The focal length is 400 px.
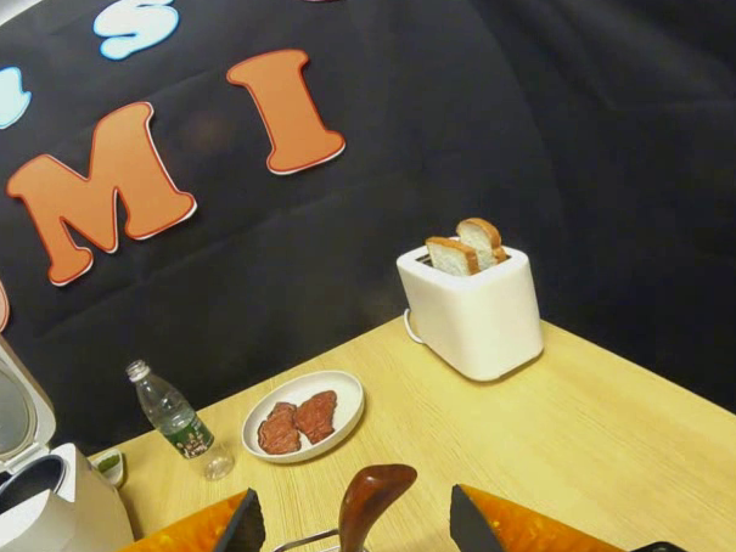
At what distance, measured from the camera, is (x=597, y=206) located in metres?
0.76

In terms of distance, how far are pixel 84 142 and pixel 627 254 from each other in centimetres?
117.6

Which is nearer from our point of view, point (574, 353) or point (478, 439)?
point (478, 439)

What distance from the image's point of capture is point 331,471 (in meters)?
0.43

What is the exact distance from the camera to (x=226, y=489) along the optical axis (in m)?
0.44

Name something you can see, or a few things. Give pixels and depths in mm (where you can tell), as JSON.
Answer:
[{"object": "white toaster", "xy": [472, 309], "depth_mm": 442}, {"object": "small water bottle", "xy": [172, 418]}, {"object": "wooden table", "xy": [599, 449], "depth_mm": 307}, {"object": "cooker", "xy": [45, 522]}, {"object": "dark brown wooden spoon", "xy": [357, 541]}]

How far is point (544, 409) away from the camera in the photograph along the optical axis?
0.40 meters

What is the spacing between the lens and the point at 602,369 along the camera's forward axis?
1.372ft

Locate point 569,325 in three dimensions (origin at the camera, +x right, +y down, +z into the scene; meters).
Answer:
(0.550, 0.136, 0.958)

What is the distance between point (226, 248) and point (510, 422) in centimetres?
61.2

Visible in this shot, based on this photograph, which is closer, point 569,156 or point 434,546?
point 434,546

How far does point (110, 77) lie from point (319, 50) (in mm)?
445

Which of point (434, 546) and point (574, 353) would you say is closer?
point (434, 546)

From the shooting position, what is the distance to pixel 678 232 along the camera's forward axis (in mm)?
603

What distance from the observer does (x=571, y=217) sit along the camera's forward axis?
0.84 metres

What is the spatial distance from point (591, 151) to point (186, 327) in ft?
3.16

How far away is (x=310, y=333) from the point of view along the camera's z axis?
82.6 cm

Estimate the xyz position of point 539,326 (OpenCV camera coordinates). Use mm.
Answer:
(224, 69, 474)
